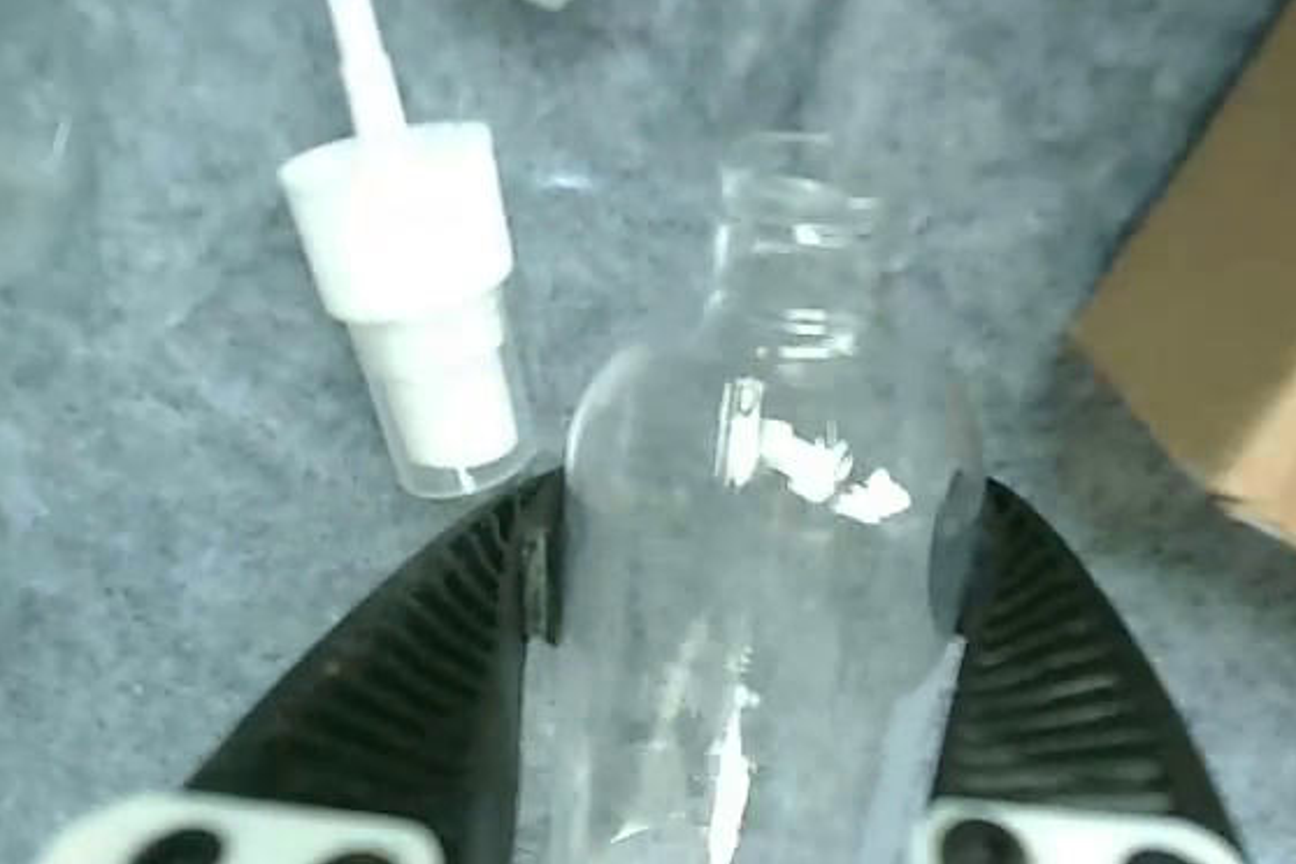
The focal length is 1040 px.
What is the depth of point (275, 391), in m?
0.139
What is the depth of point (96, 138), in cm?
12.6
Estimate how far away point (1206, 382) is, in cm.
10.1
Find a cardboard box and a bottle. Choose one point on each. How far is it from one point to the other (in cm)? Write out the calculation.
Cardboard box: at (1260, 319), depth ≈ 9.8 cm
Bottle: at (774, 477), depth ≈ 10.5 cm
Offset across the image ≈ 4.7 cm
Depth offset = 10.5 − 9.8 = 0.7 cm
Distance = √(offset across the image² + depth offset²) = √(4.7² + 0.7²) = 4.8 cm
